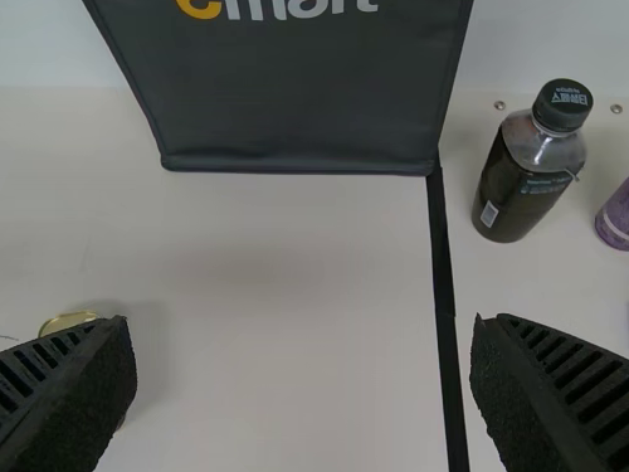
Q: 40 mm wide hole, the dark bottle pass or not
Return a boolean.
A: False
Q: How long is the dark bottle, measured along its longest visible side?
A: 160 mm
